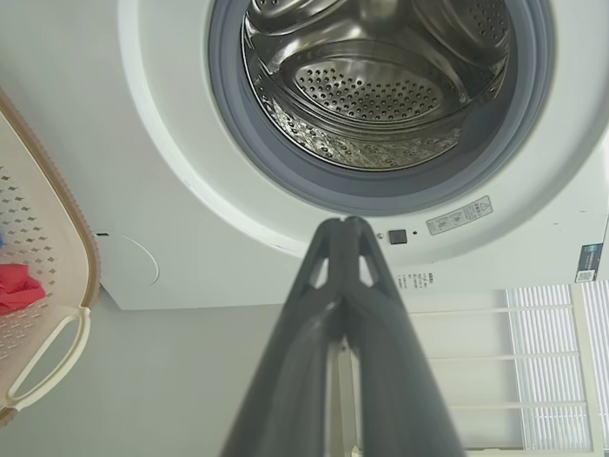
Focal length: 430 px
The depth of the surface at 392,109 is 799 millimeters.
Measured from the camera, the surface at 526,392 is 1638 millimeters away.
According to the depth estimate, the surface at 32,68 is 463 millimeters from the camera.
